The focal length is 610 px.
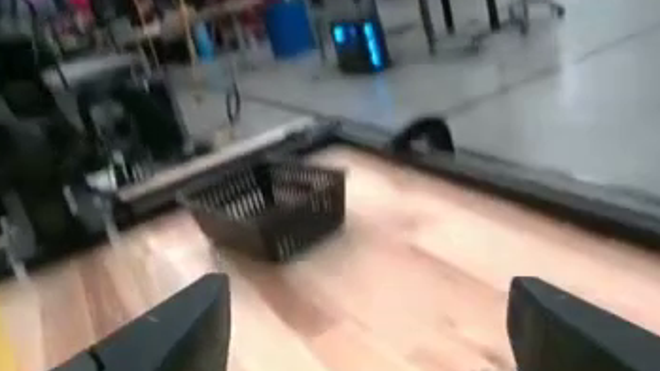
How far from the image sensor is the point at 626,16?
464.0 cm

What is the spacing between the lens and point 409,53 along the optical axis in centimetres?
519.3

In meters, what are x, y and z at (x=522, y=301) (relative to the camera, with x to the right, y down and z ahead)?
(0.031, 0.019, 0.100)

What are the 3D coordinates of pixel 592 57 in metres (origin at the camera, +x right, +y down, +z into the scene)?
(1.668, -0.809, 3.954)

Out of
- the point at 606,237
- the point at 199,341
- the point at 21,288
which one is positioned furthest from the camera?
the point at 21,288

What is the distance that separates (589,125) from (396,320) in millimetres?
2828

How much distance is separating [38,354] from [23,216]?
0.251 metres

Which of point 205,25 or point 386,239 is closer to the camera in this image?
point 386,239

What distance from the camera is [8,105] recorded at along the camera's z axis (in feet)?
1.676

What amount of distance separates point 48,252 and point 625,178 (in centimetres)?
222.9

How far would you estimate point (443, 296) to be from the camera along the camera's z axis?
43.9 cm

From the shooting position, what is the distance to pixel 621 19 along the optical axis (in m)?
4.572

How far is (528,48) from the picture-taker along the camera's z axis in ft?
14.857

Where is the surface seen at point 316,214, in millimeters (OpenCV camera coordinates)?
(-12, 27, 556)

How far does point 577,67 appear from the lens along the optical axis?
12.558 feet

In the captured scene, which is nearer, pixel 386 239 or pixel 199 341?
pixel 199 341

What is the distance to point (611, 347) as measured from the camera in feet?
0.252

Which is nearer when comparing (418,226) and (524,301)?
(524,301)

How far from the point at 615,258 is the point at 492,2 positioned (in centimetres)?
502.0

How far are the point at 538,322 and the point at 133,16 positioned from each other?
536.1 cm

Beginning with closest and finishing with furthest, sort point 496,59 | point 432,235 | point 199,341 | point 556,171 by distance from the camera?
point 199,341 → point 432,235 → point 556,171 → point 496,59

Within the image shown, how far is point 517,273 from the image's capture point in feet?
1.449

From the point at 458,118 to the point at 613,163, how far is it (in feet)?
3.717
